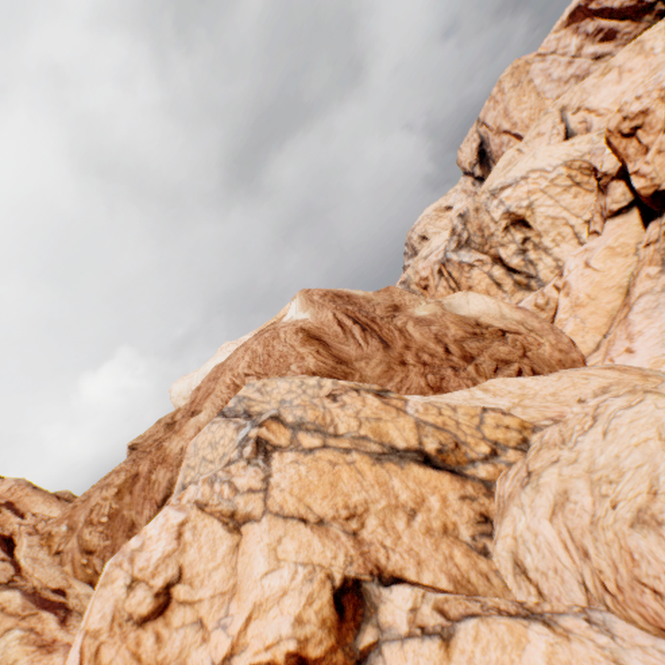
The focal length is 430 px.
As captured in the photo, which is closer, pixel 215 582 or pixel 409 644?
pixel 409 644

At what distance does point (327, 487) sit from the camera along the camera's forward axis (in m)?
8.42

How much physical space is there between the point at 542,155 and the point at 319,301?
3199 centimetres

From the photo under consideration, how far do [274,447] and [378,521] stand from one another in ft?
8.59

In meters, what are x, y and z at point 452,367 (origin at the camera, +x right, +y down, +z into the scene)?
(4.52, 1.34, 16.96)

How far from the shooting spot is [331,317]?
17.0m

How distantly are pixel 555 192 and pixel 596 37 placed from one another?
56.2 metres

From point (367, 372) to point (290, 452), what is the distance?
7.13m

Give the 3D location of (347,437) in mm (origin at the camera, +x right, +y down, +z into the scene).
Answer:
(295, 2348, 9709)

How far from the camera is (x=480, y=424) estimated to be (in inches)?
431

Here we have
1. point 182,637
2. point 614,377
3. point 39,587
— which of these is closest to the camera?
point 182,637

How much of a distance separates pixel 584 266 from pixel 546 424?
54.9 ft

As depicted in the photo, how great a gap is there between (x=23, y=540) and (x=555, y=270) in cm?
3877

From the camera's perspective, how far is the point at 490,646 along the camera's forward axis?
18.6 ft

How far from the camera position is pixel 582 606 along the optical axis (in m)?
6.04

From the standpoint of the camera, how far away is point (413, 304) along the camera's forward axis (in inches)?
827

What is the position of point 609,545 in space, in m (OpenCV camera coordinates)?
(3.51, 2.73, 5.86)

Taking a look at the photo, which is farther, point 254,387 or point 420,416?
point 254,387

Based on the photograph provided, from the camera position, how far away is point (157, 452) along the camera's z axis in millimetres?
14696

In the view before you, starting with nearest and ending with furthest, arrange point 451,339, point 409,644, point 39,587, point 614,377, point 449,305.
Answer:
1. point 409,644
2. point 39,587
3. point 614,377
4. point 451,339
5. point 449,305

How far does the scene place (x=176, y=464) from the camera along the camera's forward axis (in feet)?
47.0

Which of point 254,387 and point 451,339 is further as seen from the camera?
point 451,339

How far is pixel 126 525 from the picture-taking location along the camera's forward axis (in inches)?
558
